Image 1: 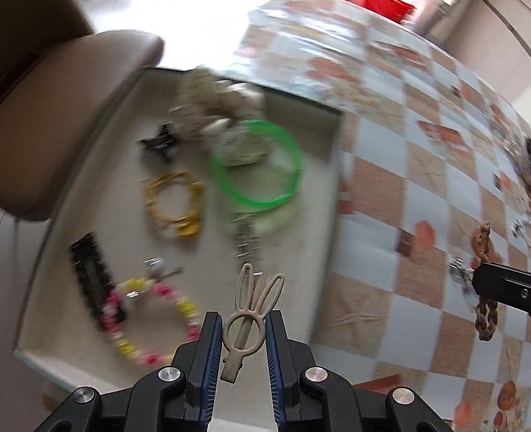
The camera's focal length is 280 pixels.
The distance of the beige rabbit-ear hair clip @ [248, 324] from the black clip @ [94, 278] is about fourteen centimetres.
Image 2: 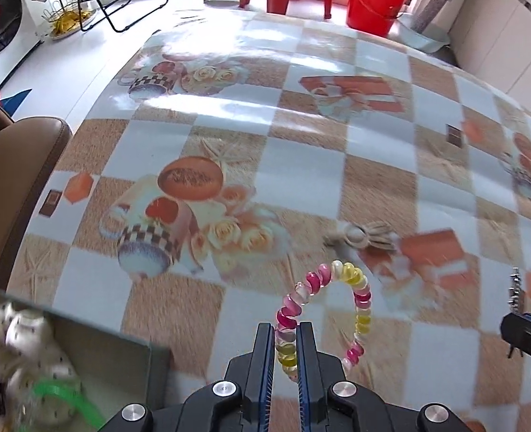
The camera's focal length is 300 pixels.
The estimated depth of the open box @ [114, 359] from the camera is sixteen centimetres.
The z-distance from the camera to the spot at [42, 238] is twenty centimetres.
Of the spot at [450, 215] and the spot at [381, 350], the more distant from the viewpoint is the spot at [450, 215].
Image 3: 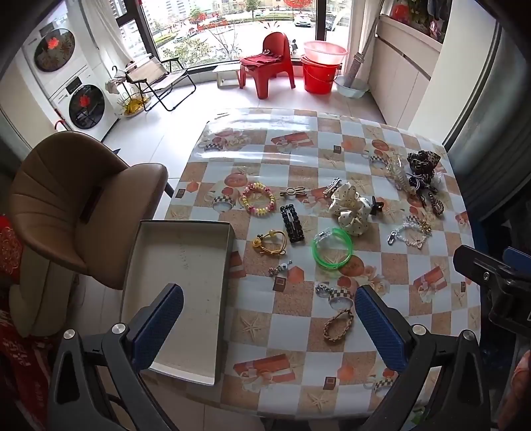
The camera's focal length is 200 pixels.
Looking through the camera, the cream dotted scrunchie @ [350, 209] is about thirty-eight centimetres away.
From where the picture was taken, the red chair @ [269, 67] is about one hundred twenty-eight centimetres away.
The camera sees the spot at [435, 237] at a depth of thirty-six centimetres.
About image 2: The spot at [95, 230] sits twenty-one centimetres from the camera.
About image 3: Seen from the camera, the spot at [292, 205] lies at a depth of forty-one centimetres.
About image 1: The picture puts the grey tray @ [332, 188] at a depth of twenty-three centimetres.
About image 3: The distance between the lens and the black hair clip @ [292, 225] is thirty-nine centimetres.
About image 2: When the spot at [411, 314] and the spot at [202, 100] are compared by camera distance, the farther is the spot at [202, 100].
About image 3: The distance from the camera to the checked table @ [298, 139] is forty-nine centimetres.
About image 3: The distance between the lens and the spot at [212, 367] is twenty-nine centimetres.
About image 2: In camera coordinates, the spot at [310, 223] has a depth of twenty-one centimetres.
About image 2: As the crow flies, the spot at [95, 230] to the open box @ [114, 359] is ten centimetres.
